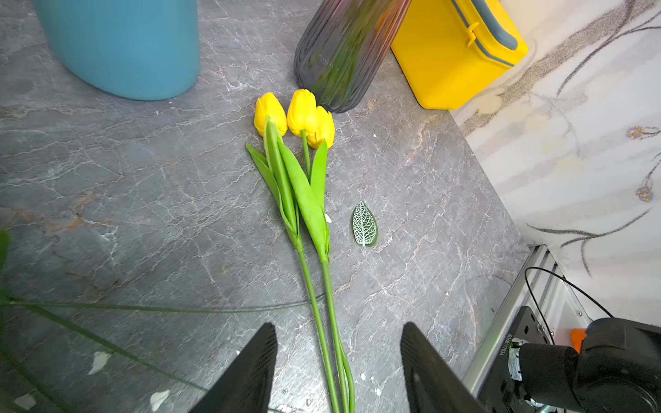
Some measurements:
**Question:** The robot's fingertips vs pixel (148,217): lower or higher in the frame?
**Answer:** lower

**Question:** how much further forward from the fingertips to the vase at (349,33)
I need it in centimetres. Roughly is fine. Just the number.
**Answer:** 22

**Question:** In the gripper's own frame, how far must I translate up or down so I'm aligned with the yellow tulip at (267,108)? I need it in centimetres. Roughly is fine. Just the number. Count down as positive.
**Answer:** -6

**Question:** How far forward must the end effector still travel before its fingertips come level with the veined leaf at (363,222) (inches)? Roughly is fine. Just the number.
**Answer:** 7

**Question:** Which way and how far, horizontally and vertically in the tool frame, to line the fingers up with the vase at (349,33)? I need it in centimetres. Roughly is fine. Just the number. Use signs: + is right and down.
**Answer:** [1, -13]

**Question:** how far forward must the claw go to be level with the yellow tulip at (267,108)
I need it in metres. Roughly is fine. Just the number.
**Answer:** 0.18

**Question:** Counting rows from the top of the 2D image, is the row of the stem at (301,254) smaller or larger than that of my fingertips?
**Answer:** smaller

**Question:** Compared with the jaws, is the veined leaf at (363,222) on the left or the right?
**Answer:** right

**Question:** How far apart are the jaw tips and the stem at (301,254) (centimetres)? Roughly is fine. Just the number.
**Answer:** 12

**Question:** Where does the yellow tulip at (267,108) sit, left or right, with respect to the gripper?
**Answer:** left

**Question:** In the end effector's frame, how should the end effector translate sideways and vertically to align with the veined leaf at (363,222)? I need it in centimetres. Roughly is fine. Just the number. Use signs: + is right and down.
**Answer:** [3, 6]

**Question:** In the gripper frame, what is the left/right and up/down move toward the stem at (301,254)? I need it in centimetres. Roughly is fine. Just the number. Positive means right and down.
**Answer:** [-3, 5]

